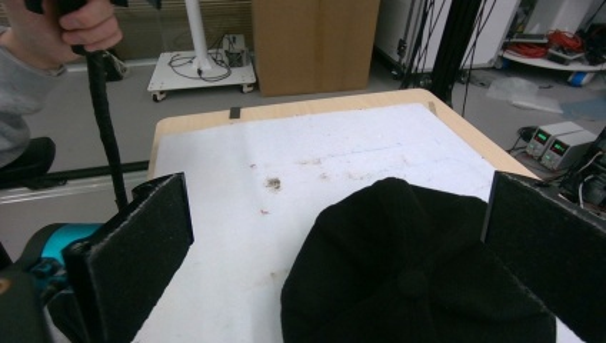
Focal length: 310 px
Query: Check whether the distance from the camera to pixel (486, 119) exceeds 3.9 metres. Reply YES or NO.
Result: NO
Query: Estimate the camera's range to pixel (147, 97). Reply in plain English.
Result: Roughly 2.01 metres from the viewpoint.
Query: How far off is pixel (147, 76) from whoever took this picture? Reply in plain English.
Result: It's 2.27 metres away.
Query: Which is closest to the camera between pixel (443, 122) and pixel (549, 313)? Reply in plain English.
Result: That's pixel (549, 313).
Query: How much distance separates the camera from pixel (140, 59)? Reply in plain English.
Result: Close to 2.47 metres.
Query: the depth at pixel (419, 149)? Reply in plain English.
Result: Looks like 0.51 metres.
